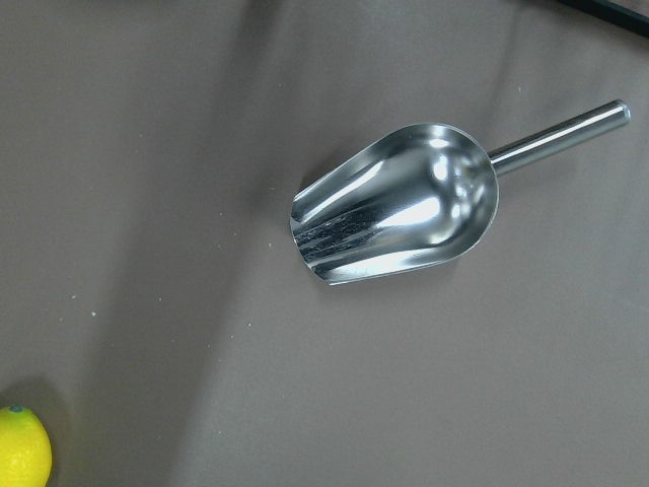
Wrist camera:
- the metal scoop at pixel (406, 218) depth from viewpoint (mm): 341
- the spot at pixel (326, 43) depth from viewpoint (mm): 351
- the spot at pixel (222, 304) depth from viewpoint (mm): 358
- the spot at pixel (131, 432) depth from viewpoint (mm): 361
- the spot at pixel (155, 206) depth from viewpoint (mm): 353
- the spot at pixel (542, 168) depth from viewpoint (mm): 359
